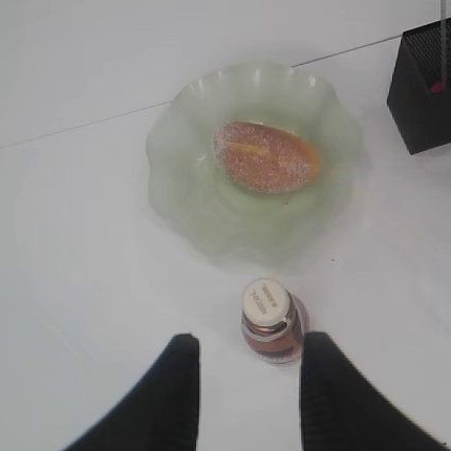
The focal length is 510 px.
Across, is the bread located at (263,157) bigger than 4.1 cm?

yes

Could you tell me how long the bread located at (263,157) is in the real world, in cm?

about 10.8 cm

